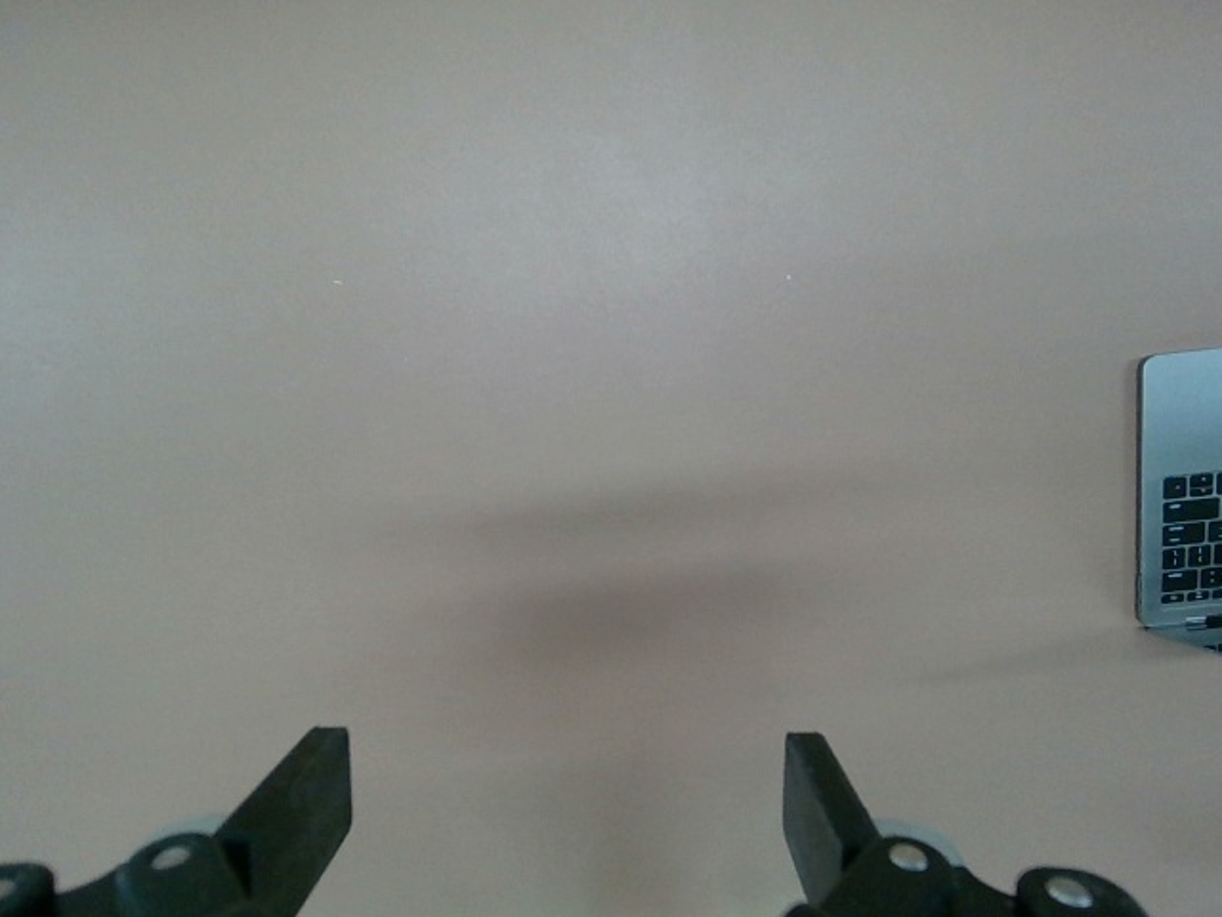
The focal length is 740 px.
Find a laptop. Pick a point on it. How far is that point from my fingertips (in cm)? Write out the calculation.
Where the fingertips would meet: pixel (570, 746), depth ≈ 16.4 cm
Laptop: pixel (1177, 383), depth ≈ 53.6 cm
Forward = object depth - fingertip depth = 53.6 - 16.4 = 37.2 cm
Right of the fingertips ≈ 42.0 cm
Down from the fingertips ≈ -12.4 cm
Straight-line distance = √(forward² + right² + down²) = √(37.2² + 42.0² + (-12.4)²) = 57.5 cm
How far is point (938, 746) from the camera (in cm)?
59.5
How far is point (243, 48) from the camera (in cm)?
51.5
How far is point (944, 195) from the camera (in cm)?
52.2
